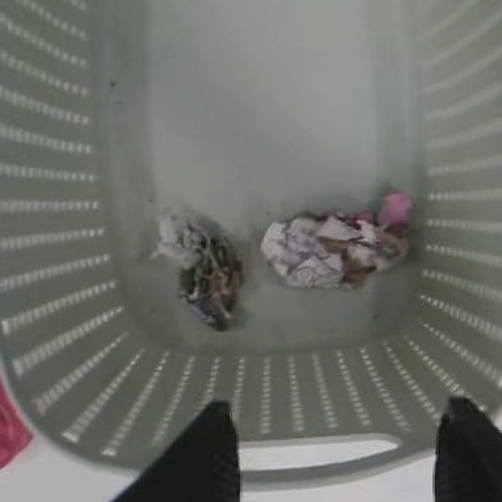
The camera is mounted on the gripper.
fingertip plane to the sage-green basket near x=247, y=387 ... 100 mm
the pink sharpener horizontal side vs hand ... right
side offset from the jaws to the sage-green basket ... left by 31 mm
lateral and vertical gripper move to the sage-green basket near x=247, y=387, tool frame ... left by 31 mm and down by 59 mm
